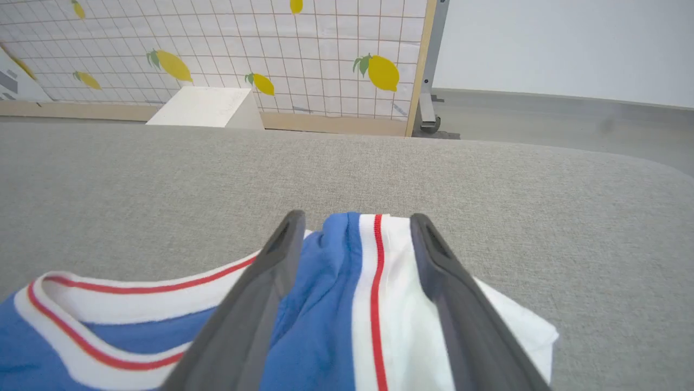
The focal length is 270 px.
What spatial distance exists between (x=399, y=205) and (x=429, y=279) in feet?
0.429

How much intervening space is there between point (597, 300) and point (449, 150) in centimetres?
16.2

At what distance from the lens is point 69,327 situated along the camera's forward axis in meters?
0.151

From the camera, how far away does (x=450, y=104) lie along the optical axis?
3.026 ft

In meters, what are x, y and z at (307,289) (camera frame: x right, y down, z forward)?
(-0.023, 0.054, 0.154)

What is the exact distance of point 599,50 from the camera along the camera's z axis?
724mm

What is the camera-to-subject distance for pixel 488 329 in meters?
0.062

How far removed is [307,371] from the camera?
12.9 cm

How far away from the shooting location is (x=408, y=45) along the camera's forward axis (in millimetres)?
623

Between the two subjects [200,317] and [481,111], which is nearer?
[200,317]

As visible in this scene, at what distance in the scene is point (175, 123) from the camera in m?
0.670

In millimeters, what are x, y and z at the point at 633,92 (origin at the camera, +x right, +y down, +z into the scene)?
(881, -318, 796)

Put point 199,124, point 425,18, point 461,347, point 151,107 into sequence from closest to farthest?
point 461,347 < point 425,18 < point 199,124 < point 151,107

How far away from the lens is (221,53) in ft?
2.296

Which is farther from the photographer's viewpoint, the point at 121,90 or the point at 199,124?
the point at 121,90

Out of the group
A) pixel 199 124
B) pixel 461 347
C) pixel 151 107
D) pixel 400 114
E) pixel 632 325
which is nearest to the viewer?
pixel 461 347

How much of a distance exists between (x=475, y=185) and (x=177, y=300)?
23.6 centimetres

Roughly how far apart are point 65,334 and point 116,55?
2.979ft

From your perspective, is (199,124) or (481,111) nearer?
(199,124)

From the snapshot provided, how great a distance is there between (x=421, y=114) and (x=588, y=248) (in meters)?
0.648

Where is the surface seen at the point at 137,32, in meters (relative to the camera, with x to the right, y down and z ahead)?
(-0.556, -0.425, 0.680)

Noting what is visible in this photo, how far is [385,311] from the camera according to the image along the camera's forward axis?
0.145m

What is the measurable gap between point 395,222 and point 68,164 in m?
0.321
